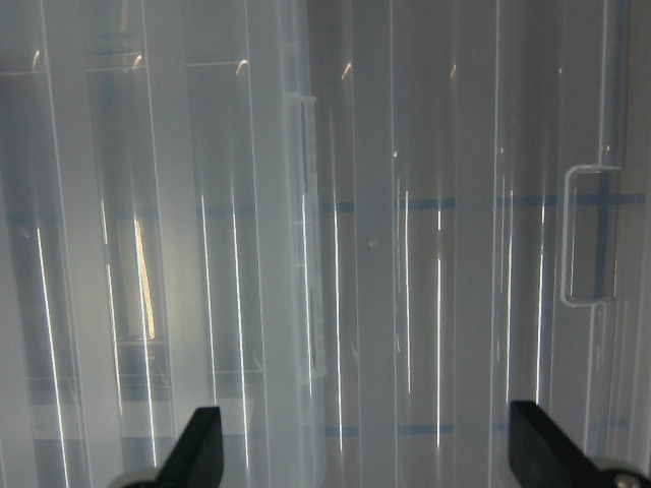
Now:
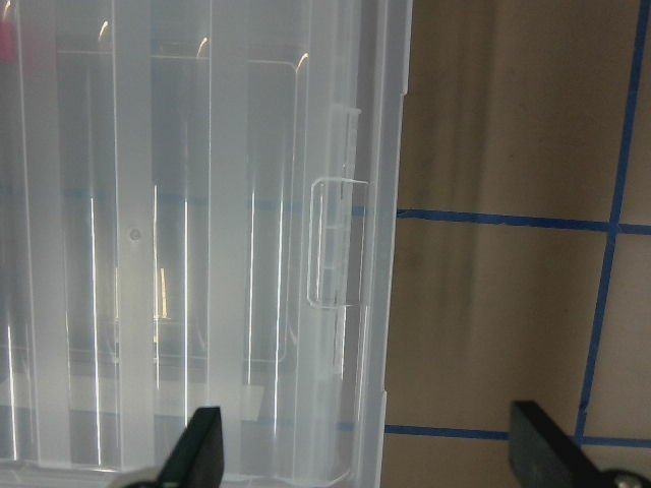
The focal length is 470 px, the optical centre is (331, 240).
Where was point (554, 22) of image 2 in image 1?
out of view
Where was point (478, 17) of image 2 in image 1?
out of view
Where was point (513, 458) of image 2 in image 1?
on the gripper
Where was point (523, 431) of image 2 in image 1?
on the gripper
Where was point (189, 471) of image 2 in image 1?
on the gripper
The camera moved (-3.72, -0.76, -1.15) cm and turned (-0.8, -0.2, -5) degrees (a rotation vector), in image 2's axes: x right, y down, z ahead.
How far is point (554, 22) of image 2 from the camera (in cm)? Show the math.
Same point in image 1: out of view, so can't triangulate
Depth by eye ≈ 45.7 cm
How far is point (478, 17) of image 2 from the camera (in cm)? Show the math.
Same point in image 1: out of view, so can't triangulate
Depth by eye ≈ 45.7 cm
